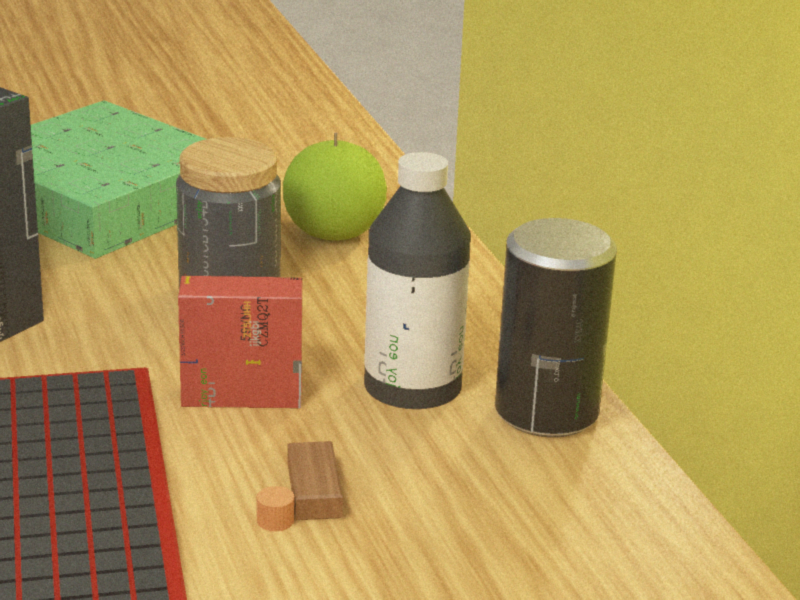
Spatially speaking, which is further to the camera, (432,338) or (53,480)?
(432,338)

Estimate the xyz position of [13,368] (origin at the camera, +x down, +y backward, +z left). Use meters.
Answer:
(0.044, -1.099, 0.249)

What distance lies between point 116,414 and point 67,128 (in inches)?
15.69

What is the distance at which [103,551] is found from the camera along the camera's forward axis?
903 millimetres

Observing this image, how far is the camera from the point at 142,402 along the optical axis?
1.041 metres

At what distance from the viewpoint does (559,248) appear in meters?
1.006

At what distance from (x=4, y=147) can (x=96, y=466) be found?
0.760ft

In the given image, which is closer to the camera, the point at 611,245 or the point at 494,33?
the point at 611,245

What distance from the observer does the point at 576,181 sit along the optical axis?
5.940 feet

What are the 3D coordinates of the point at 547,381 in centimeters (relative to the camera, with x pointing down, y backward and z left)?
(4.9, -102.6, -8.9)

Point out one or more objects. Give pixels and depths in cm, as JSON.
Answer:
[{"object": "cap", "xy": [275, 508], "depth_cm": 94.3}, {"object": "can", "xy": [554, 326], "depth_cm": 100.9}]

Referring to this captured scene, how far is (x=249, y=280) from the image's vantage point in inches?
41.32

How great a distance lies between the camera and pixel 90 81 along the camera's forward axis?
61.62 inches

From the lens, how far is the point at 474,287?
1.225 m

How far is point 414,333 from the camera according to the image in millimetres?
1047

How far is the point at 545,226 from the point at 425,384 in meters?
0.126

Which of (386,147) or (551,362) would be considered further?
(386,147)

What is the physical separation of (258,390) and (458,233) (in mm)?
159
